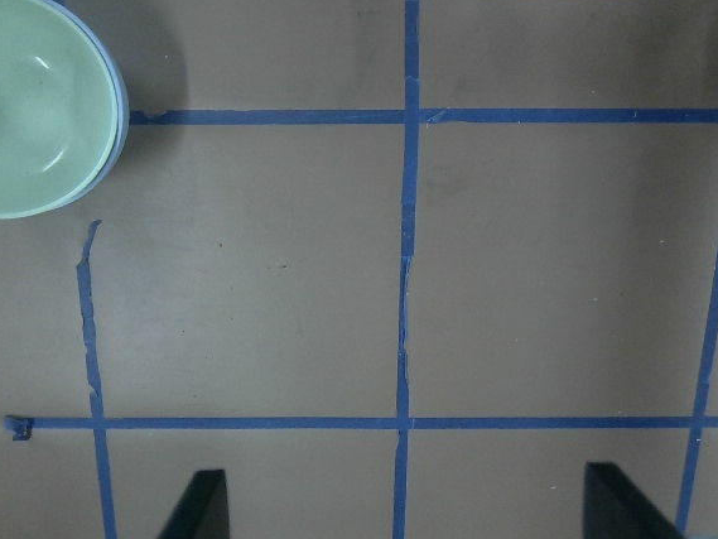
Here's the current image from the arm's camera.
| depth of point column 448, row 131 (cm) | 42.3 |
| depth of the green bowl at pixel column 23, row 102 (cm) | 40.6 |
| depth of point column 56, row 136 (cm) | 41.1 |
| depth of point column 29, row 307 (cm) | 45.4 |
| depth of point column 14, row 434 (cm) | 47.7 |
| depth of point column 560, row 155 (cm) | 42.6 |
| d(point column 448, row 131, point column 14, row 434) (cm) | 42.0 |
